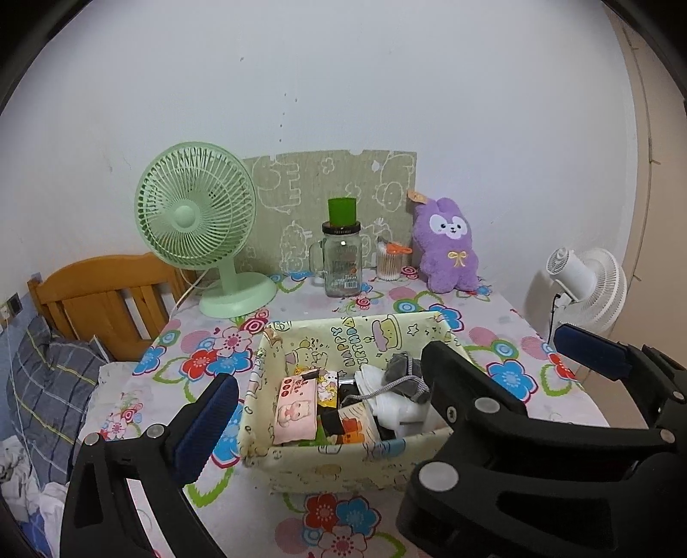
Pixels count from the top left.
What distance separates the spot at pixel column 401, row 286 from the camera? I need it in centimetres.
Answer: 55.4 centimetres
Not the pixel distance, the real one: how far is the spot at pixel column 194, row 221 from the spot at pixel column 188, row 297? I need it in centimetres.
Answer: 28.2 centimetres
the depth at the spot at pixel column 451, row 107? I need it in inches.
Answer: 18.2 inches
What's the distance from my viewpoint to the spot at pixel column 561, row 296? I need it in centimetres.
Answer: 56.9 centimetres
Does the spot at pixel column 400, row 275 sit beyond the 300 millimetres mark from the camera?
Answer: yes
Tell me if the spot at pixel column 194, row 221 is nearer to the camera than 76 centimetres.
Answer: yes
